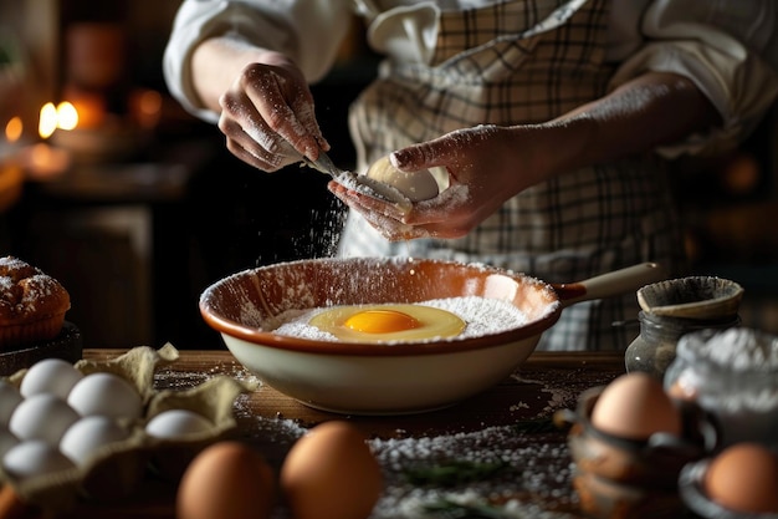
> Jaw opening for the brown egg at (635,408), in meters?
I'd estimate 0.049 m.
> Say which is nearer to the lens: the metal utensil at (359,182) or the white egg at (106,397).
The white egg is closer.
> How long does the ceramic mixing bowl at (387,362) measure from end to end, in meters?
Somewhere around 0.303 m.
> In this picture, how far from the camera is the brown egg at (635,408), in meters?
Close to 0.913 m.
